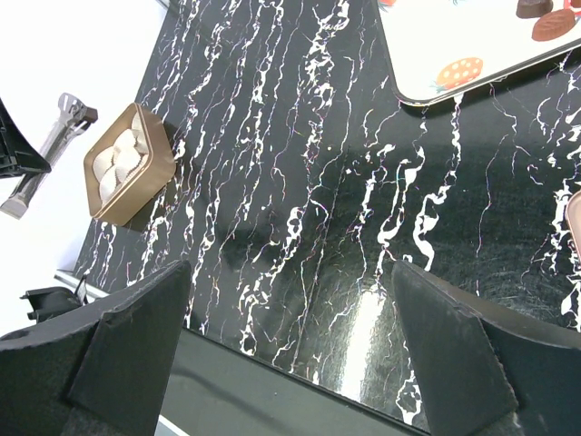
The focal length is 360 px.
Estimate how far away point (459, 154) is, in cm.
38.5
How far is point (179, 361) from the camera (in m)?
0.517
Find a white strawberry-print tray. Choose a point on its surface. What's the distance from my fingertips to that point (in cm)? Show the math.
Where the fingertips would meet: at (289, 268), depth ~ 14.9 cm
White strawberry-print tray: at (450, 47), depth ~ 42.2 cm
Forward = object depth - fingertip depth = 42.2 - 14.9 = 27.3 cm
Right of the fingertips ~ 18.9 cm
Down from the fingertips ~ -22.8 cm
Distance = sqrt(forward**2 + right**2 + down**2) = sqrt(27.3**2 + 18.9**2 + (-22.8)**2) = 40.3 cm
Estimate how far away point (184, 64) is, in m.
0.749
